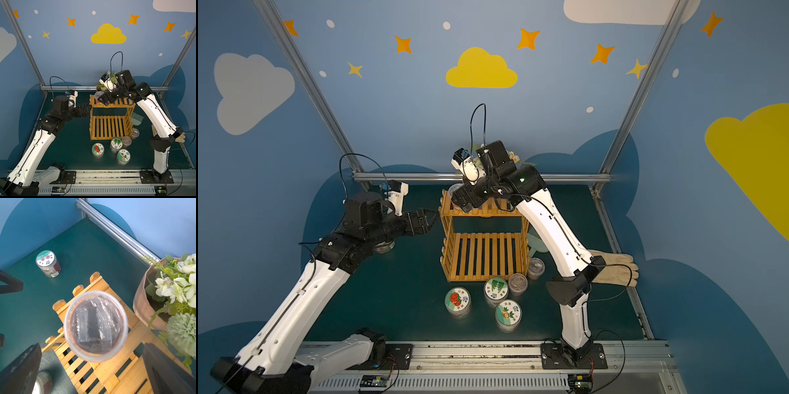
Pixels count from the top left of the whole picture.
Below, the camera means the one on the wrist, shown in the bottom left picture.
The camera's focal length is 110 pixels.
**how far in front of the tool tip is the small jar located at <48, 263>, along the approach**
Roughly 0.40 metres ahead of the tips.

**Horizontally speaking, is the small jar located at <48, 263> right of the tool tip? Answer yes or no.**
no

